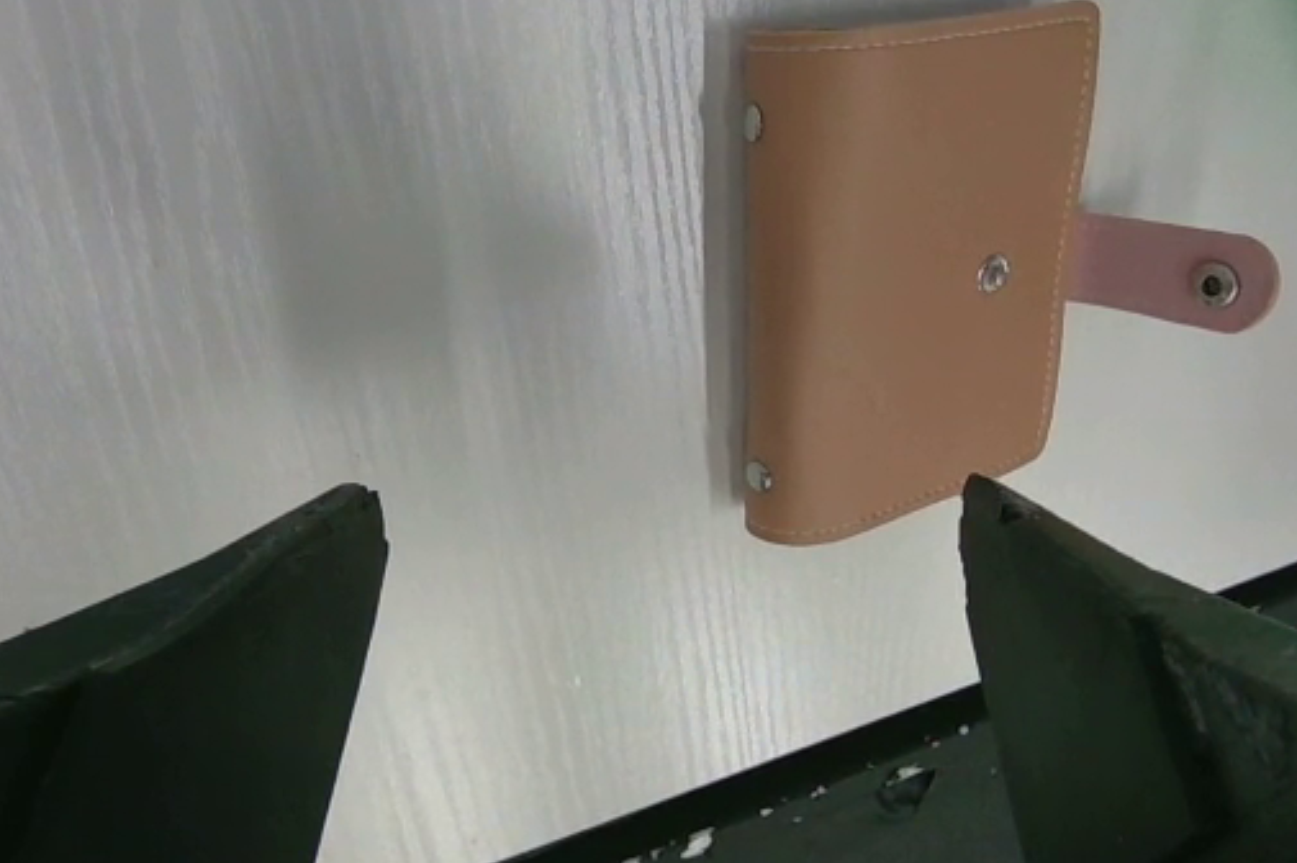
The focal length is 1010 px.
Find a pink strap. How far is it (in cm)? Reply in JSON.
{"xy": [1146, 268], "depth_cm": 22.0}
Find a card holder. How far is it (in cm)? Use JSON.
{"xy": [918, 247], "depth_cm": 19.6}
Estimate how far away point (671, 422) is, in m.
0.212
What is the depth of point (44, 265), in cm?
15.7
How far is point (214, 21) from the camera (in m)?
0.153
